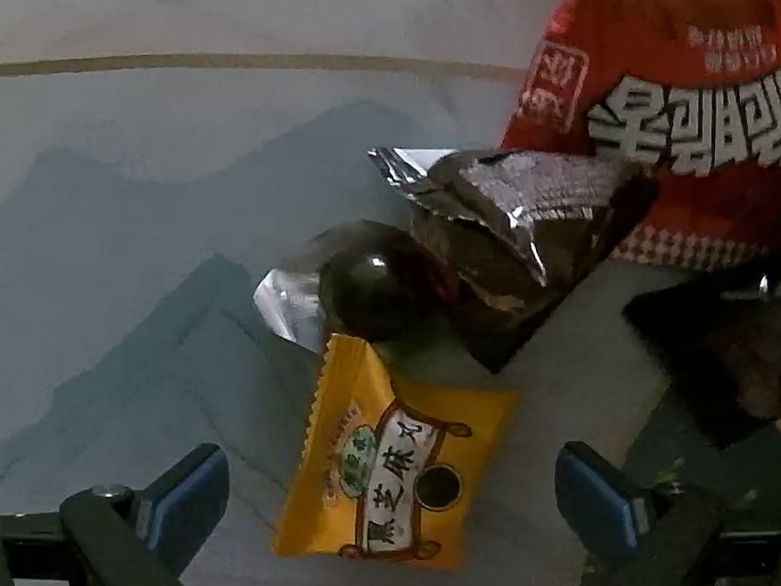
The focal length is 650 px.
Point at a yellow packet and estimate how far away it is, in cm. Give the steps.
Location: (398, 451)
Opposite edges: (305, 443), (476, 489)
Size in pixels = sqrt((476 - 305)**2 + (489 - 443)**2) = 177 px
True size ~ 4.1 cm
Distance from the camera = focal length * true size / size in pixels = 650 * 4.1 / 177 = 15.1 cm
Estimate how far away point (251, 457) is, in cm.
16.3
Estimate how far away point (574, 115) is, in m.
0.137
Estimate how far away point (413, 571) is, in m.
0.168
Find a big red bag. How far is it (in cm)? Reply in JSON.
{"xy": [716, 20], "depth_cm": 12.5}
